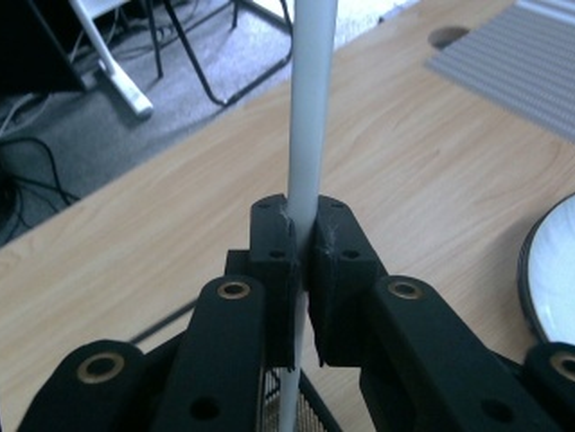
Behind the surface at (333, 272), at a greater camera distance, sits the surface at (333, 135), by 31 centimetres.
The white utensil handle seen at (311, 108) is at a depth of 8 centimetres.
Between the surface at (87, 134) and the surface at (518, 245), the one lying at greater depth is the surface at (87, 134).
Measured in 3D, the distance from the surface at (356, 319) to the white utensil handle seen at (311, 108) is 4 centimetres.
Of the surface at (356, 319) and the surface at (423, 193), the camera is farther from the surface at (423, 193).
The real-world distance between the surface at (518, 245) and the surface at (333, 272) is approximately 27 centimetres.
